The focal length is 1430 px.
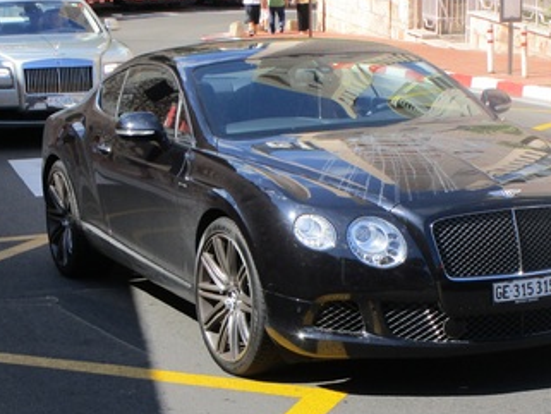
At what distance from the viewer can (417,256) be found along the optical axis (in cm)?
628

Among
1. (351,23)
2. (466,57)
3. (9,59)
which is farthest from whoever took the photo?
(351,23)

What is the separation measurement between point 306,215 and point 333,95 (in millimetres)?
1618

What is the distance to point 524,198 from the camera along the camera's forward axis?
6.47 m

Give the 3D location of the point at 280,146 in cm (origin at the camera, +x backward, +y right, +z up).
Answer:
(-730, 3, 31)

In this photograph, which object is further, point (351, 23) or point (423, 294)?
point (351, 23)

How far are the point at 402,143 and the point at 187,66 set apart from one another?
5.11 ft

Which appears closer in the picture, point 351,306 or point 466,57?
point 351,306

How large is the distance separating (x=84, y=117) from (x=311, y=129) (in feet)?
7.29

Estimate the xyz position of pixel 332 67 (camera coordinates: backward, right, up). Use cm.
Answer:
(-815, 32, 79)

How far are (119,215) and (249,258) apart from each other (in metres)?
1.95

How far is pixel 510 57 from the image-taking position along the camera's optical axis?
23646 mm

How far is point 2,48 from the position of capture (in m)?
16.8

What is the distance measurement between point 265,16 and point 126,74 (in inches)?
1212

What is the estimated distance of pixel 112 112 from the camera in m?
8.90

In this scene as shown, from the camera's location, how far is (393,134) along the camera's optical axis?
24.4 ft

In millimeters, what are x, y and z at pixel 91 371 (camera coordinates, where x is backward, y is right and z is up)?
(-7215, -927, -832)

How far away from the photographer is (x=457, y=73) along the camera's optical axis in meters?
24.6

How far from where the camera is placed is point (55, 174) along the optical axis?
979 centimetres

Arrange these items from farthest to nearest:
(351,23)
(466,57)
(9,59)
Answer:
(351,23) > (466,57) > (9,59)

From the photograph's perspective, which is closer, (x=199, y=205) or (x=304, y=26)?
(x=199, y=205)

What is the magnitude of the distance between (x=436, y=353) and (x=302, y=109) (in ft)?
6.38

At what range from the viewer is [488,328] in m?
6.43
